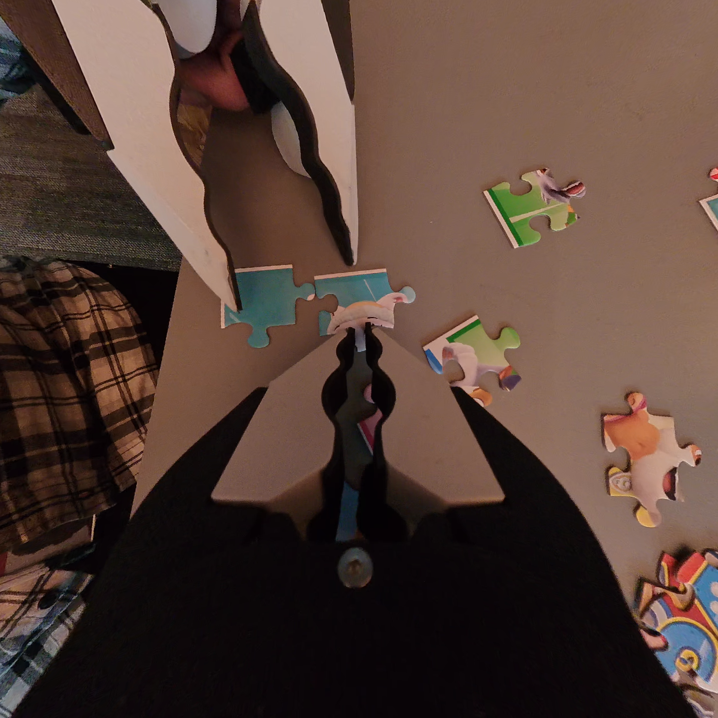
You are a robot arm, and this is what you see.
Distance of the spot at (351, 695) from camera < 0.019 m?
No.

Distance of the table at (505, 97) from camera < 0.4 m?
Yes.

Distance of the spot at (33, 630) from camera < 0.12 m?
No.

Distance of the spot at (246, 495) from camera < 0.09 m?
Yes.

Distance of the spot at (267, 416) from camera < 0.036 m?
No.

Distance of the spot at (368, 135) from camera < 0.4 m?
Yes.

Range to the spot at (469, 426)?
Somewhere near 0.081 m.

